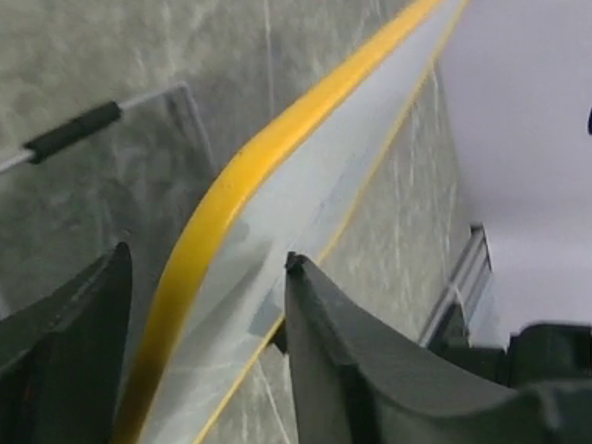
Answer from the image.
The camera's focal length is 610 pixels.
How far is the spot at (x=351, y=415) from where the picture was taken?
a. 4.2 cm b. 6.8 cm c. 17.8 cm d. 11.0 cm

b. 6.8 cm

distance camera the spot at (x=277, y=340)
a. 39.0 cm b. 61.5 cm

a. 39.0 cm

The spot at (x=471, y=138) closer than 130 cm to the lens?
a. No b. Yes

b. Yes

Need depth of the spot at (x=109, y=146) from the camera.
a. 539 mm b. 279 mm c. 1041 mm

b. 279 mm

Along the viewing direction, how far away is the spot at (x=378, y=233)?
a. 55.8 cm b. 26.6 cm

a. 55.8 cm

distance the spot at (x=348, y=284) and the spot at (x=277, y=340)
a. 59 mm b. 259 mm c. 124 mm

c. 124 mm

